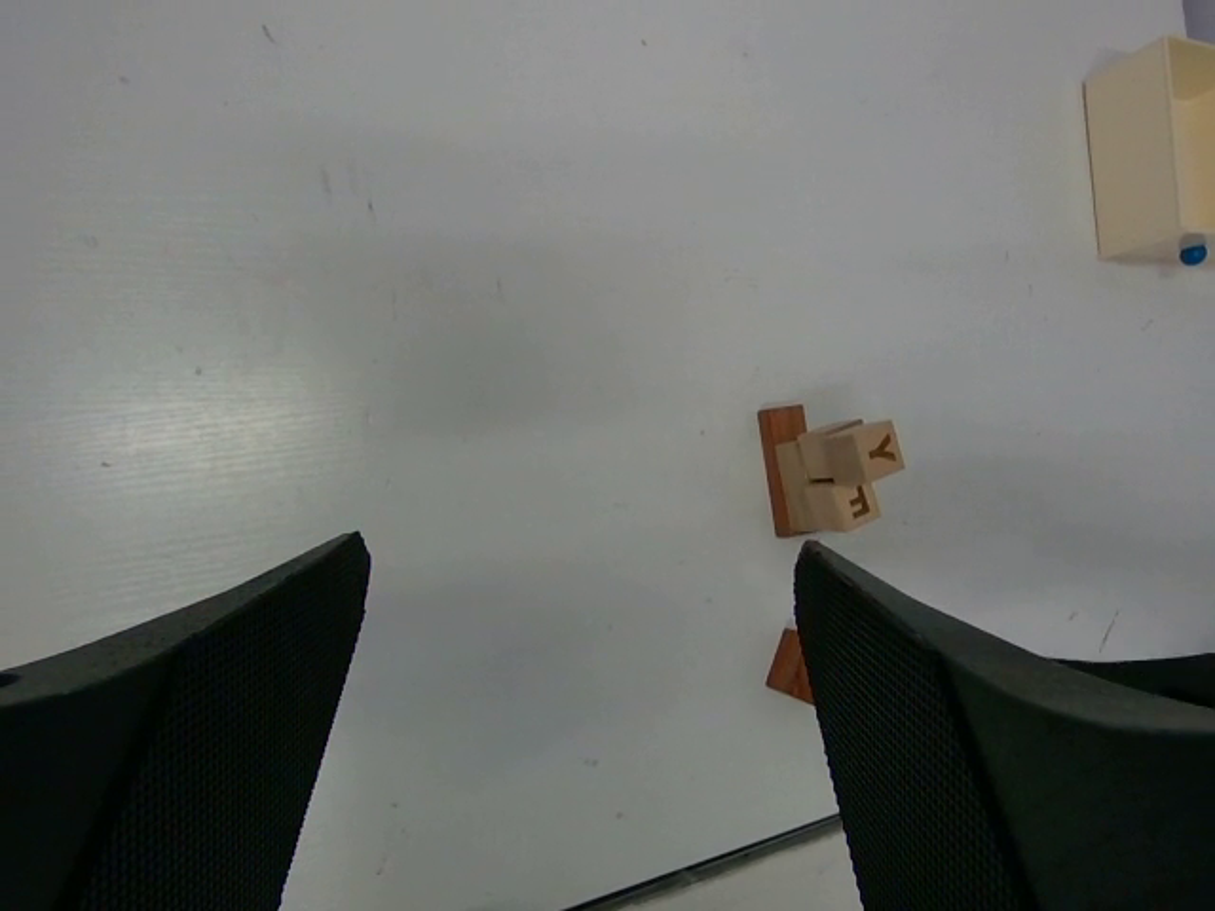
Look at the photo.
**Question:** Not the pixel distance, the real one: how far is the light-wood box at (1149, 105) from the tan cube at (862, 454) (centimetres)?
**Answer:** 46.9

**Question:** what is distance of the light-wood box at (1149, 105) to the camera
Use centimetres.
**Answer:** 61.6

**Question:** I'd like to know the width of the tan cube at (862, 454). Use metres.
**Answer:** 0.043

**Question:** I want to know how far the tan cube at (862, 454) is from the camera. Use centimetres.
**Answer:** 42.3

